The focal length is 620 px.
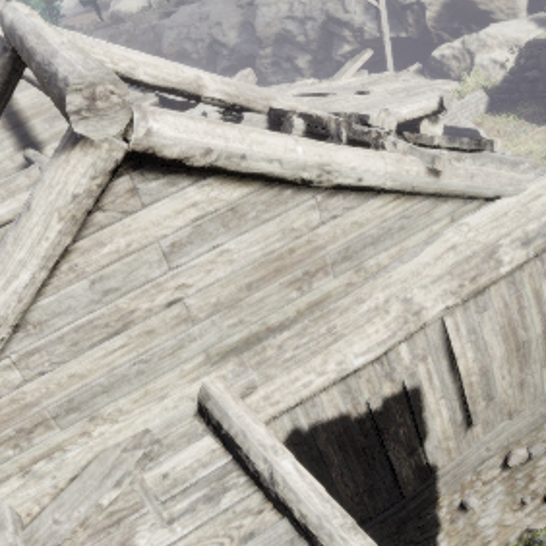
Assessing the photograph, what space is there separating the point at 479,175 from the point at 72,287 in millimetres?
4266

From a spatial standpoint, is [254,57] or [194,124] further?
[254,57]

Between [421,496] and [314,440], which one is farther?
[421,496]

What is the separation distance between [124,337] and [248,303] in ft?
4.00

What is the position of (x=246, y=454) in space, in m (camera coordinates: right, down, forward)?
(-0.23, 1.55, 5.08)

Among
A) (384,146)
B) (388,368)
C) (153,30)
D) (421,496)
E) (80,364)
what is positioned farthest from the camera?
(153,30)

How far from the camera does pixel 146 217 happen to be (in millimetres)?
5104

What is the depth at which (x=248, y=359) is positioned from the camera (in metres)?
6.07

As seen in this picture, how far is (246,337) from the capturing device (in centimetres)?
605

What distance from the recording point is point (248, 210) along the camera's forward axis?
18.2ft

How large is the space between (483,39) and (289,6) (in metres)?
11.1

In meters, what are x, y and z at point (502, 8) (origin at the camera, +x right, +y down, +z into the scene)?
(9.43, -10.54, 28.26)

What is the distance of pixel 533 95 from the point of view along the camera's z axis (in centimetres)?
2464

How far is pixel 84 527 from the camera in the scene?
493 cm

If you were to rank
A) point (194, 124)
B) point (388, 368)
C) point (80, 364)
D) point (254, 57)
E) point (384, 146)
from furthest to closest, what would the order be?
point (254, 57) → point (388, 368) → point (384, 146) → point (80, 364) → point (194, 124)

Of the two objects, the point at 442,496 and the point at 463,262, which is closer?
the point at 463,262

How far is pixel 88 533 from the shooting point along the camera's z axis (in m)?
4.92

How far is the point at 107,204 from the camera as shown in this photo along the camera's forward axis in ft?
16.1

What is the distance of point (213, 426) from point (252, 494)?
2.74 ft

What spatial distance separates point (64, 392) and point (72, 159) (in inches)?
79.2

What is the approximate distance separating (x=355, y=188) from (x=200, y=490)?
3083 mm

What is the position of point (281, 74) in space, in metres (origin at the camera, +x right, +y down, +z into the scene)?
(0.40, -9.96, 34.85)

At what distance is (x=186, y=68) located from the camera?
9.69 metres
